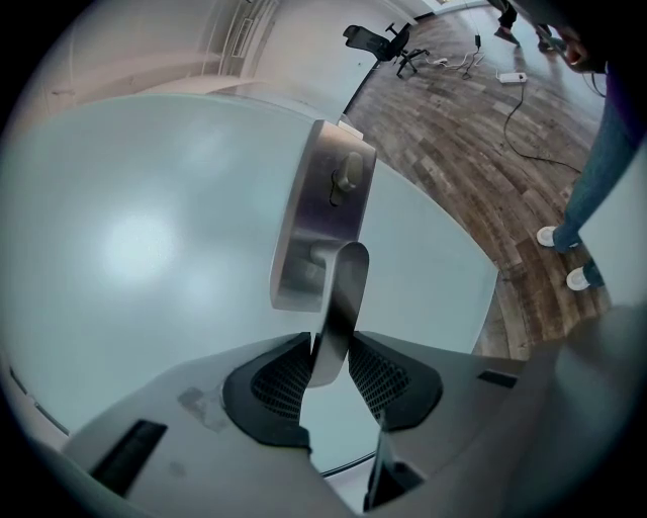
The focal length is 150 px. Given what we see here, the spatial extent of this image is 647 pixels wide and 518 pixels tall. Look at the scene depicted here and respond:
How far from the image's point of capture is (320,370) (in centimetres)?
8.5

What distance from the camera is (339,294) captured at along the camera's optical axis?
8.9cm

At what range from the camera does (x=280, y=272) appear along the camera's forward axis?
12.6 centimetres

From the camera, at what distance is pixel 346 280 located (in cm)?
9.0

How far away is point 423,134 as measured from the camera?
1118mm

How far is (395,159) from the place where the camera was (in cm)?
144.8

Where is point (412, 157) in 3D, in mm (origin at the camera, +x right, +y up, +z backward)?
(868, 995, -1227)

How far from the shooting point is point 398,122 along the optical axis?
4.743 ft

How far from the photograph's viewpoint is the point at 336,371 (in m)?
0.088

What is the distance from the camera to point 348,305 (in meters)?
0.090

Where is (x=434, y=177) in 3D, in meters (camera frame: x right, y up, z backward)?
(0.896, 0.661, -1.013)

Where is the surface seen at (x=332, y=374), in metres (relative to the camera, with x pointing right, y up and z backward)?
(0.005, -0.078, -0.087)
